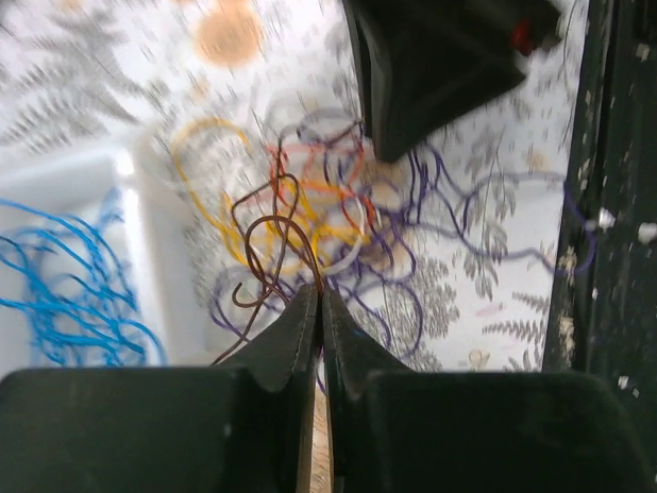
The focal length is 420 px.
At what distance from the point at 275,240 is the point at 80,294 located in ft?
0.414

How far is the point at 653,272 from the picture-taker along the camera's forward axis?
9.89 inches

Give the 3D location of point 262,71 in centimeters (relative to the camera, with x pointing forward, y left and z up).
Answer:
(28.2, 4.5, 11.9)

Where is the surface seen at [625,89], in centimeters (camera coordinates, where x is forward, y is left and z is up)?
(27.2, -19.5, 10.3)

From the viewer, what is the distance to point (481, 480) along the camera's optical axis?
0.095 ft

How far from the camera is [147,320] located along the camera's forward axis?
17.6 cm

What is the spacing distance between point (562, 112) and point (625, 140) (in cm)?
4.3

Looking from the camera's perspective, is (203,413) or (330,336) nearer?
(203,413)

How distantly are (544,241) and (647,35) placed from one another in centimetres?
16.0

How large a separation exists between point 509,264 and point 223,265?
175 millimetres

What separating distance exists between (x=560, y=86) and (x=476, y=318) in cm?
16.2

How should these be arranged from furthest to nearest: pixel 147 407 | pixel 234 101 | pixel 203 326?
pixel 234 101, pixel 203 326, pixel 147 407

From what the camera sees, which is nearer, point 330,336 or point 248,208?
point 330,336

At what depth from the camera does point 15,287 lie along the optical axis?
0.234m

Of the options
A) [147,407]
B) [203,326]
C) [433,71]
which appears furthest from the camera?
[203,326]

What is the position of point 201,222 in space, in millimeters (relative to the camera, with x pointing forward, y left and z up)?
(265, 81, 15)

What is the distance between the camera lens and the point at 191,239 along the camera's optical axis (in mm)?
263

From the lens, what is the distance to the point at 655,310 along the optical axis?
0.248 metres

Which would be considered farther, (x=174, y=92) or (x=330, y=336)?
(x=174, y=92)

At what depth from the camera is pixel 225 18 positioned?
290 millimetres

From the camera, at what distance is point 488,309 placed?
0.249 metres

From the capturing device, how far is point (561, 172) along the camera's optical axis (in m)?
0.262

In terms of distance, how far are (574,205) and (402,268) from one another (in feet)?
0.380
